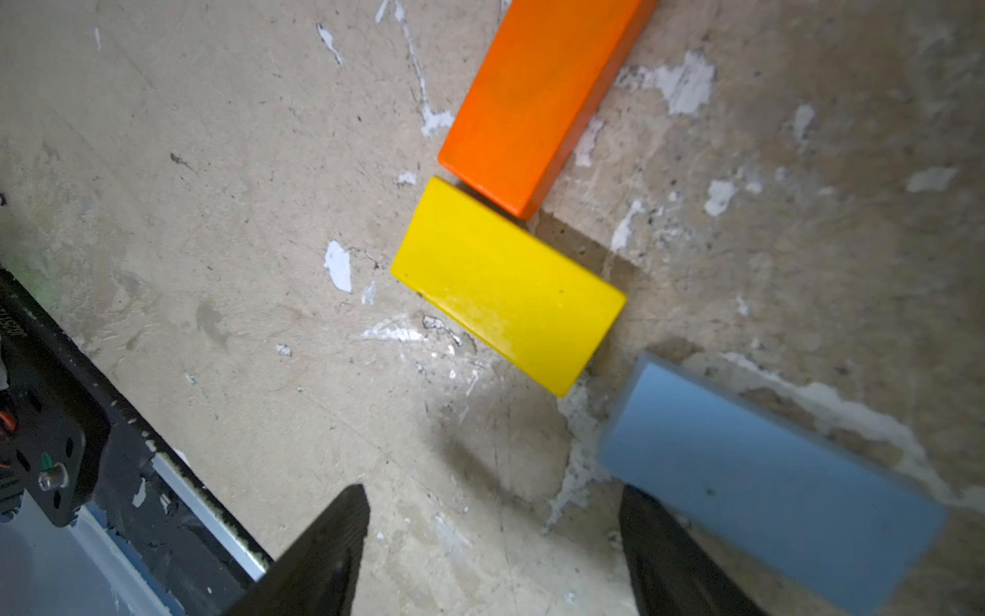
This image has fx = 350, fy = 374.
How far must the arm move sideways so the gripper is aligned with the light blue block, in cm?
6.1 centimetres to the right

